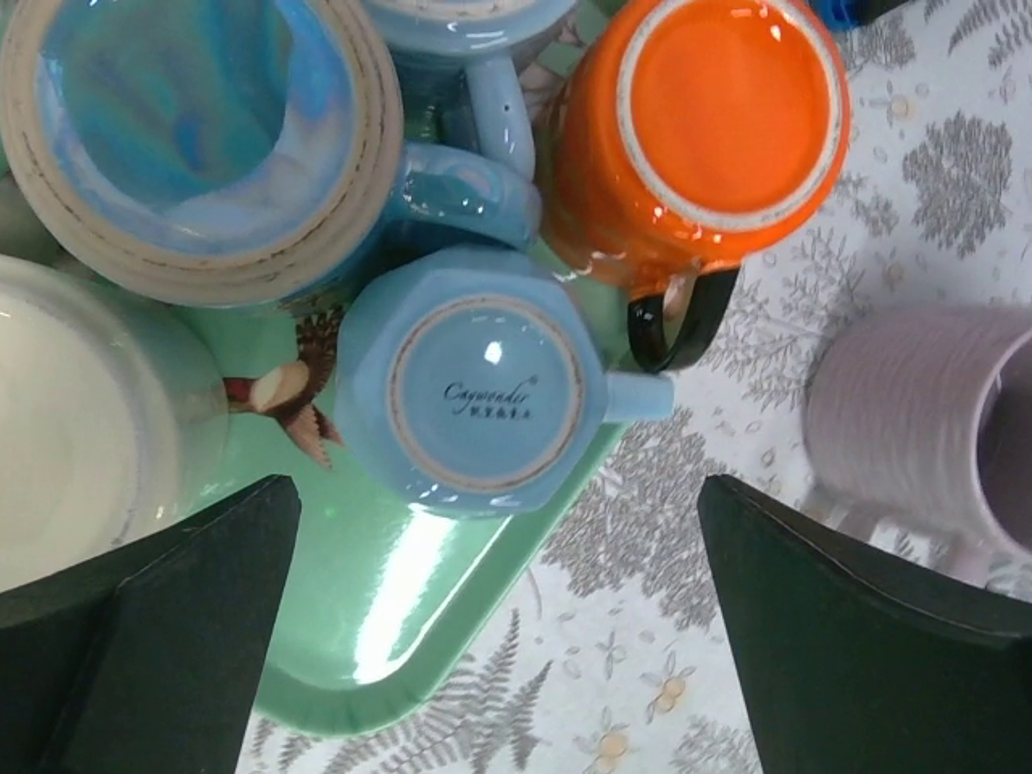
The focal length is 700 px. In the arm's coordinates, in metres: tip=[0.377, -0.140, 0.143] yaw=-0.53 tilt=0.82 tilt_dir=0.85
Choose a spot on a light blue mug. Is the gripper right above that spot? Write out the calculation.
Light blue mug: pixel (465, 44)
Going straight down, the gripper lands at: (489, 468)
Offset right in the image: about -0.002 m
Offset up in the image: about 0.110 m
Image right, in the arm's axes = (cos(yaw), sin(yaw)) = (cos(-0.53), sin(-0.53)) = (0.863, -0.506)
Image up, in the arm's axes = (-sin(yaw), cos(yaw)) = (0.506, 0.863)
Move = offset right * image right + offset up * image up = -0.002 * (0.863, -0.506) + 0.110 * (0.506, 0.863) = (0.054, 0.096) m
New position = tip + move = (0.377, -0.140) + (0.054, 0.096) = (0.431, -0.044) m
Length of the move = sqrt(0.054^2 + 0.096^2) = 0.110 m
Lined up (within 0.02 m)? 0.110 >= 0.02, so no
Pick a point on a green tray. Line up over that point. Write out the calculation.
Green tray: pixel (402, 579)
Going straight down, the gripper lands at: (489, 468)
Offset right in the image: about -0.016 m
Offset up in the image: about -0.064 m
Image right, in the arm's axes = (cos(yaw), sin(yaw)) = (cos(-0.53), sin(-0.53)) = (0.863, -0.506)
Image up, in the arm's axes = (-sin(yaw), cos(yaw)) = (0.506, 0.863)
Move = offset right * image right + offset up * image up = -0.016 * (0.863, -0.506) + (-0.064) * (0.506, 0.863) = (-0.046, -0.047) m
New position = tip + move = (0.377, -0.140) + (-0.046, -0.047) = (0.331, -0.187) m
Length of the move = sqrt((-0.046)^2 + (-0.047)^2) = 0.066 m
Lined up before the move (within 0.02 m)? 0.066 >= 0.02, so no
